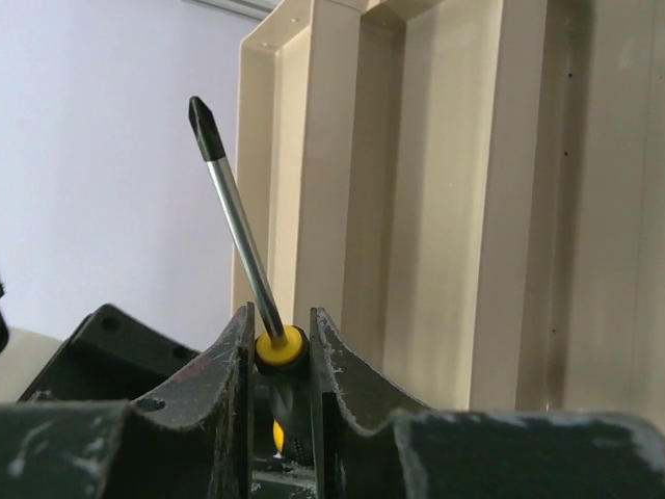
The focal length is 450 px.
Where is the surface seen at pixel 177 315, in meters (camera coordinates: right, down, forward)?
(-0.275, 0.117, 0.774)

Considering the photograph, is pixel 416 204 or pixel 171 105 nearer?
pixel 416 204

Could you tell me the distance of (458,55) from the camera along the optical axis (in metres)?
0.36

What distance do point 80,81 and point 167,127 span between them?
152mm

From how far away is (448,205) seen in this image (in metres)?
0.36

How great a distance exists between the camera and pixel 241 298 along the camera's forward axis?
49.0 cm

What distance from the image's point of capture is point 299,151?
1.433ft

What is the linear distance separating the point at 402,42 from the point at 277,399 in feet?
1.24

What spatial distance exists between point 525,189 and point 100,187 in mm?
657

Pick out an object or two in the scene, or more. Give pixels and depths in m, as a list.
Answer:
- steel shaft [237, 222]: 0.112 m

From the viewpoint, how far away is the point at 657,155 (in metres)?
0.36

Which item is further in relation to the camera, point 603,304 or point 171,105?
point 171,105

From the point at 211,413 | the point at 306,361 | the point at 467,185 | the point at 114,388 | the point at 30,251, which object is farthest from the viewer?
the point at 30,251

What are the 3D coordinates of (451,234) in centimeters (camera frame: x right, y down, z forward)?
(9.2, -1.2, 35.8)

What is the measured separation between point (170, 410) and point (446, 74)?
0.37 meters

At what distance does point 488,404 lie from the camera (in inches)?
11.79

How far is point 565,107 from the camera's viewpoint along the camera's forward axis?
1.377ft

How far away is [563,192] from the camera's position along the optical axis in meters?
0.42
